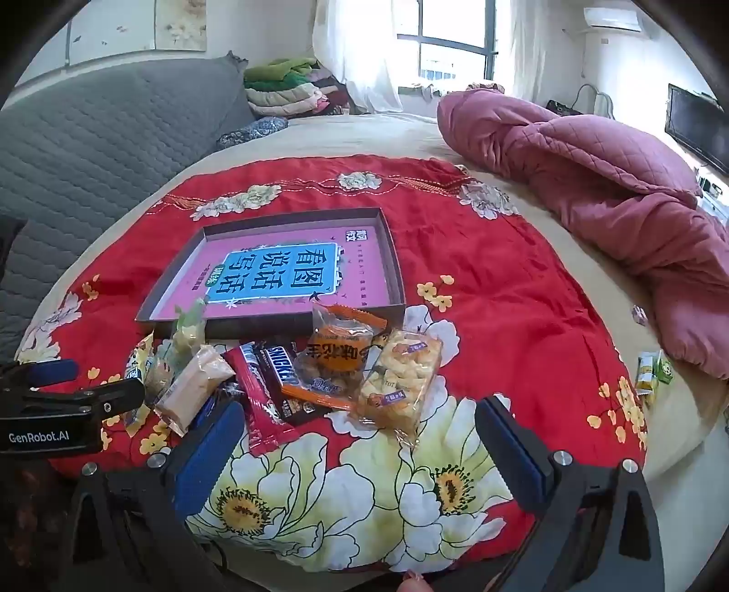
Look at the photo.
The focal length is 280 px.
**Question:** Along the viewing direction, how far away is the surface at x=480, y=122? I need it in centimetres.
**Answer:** 56.7 cm

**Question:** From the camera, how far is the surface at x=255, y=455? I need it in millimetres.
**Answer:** 181 mm

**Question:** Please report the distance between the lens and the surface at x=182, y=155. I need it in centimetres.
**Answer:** 83.5 cm

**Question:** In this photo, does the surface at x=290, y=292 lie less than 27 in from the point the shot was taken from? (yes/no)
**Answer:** yes

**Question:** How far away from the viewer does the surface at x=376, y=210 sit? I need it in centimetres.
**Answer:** 40.6 cm

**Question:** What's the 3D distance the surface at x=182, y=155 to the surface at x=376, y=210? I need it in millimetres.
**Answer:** 1013 mm

